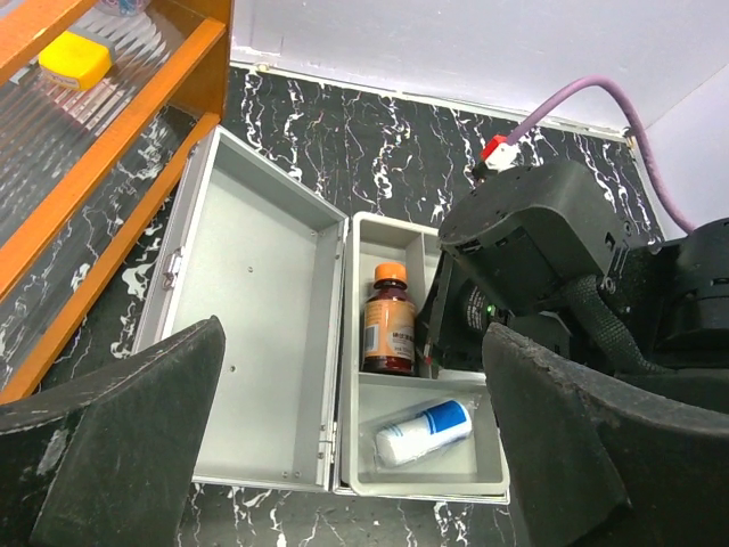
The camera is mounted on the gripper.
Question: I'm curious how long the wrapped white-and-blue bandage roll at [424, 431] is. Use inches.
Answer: ~3.4 inches

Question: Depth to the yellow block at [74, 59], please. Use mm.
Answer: ~361 millimeters

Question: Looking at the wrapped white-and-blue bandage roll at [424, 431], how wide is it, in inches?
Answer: ~1.2 inches

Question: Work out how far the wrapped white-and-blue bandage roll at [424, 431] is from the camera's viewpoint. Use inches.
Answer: ~14.2 inches

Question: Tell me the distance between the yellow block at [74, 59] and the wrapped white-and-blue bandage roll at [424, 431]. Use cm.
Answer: ~41.6 centimeters

